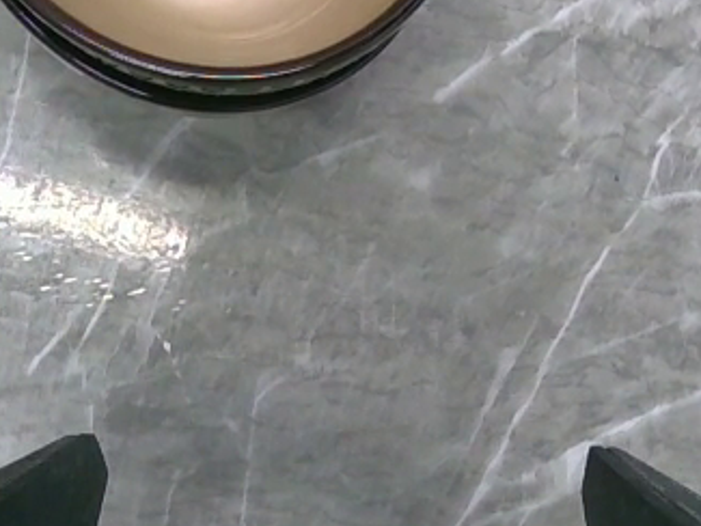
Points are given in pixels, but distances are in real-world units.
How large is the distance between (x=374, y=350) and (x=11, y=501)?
0.165m

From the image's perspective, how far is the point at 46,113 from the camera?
249 millimetres

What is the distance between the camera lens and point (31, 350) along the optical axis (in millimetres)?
243

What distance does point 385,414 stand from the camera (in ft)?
0.878

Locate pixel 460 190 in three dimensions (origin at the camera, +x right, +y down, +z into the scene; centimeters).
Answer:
(3.6, -2.3, 27.9)

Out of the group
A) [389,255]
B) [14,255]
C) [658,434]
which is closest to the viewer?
[14,255]

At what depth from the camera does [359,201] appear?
10.64 inches

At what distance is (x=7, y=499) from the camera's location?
0.365 feet

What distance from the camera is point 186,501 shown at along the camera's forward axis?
250 millimetres

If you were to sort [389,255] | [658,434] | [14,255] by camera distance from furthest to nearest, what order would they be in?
[658,434] → [389,255] → [14,255]

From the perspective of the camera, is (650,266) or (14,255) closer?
(14,255)

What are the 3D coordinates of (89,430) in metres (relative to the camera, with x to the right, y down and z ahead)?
(-0.076, 0.049, 0.245)

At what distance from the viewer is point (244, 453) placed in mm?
256

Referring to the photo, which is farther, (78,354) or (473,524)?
(473,524)

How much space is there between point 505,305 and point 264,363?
0.083m

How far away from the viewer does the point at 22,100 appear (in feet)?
0.813

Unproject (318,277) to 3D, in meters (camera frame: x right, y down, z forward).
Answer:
(-0.010, 0.005, 0.265)

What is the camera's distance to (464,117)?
281mm

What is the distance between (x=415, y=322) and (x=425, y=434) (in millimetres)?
37

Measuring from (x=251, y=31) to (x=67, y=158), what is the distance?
67 mm

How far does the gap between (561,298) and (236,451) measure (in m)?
0.120
